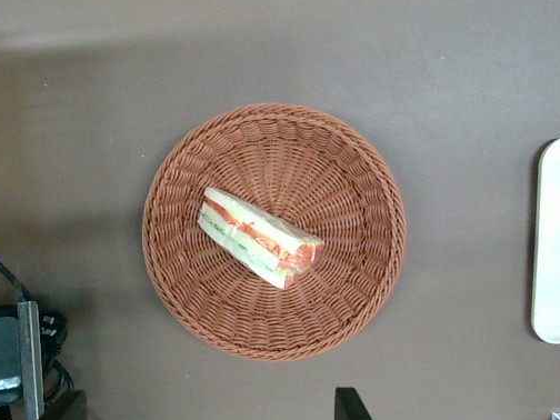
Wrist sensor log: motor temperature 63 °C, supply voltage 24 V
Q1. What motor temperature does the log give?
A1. The motor temperature is 63 °C.

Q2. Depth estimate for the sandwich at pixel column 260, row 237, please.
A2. ~0.427m

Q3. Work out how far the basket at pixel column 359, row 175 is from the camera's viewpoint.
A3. ~0.498m

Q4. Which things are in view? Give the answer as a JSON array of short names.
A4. ["wrapped sandwich", "brown wicker basket", "white object with rounded corners", "black cables", "metal bracket", "grey surface"]

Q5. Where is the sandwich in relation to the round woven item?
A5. Inside the basket

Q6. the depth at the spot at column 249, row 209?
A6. ~0.451m

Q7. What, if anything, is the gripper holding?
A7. Nothing

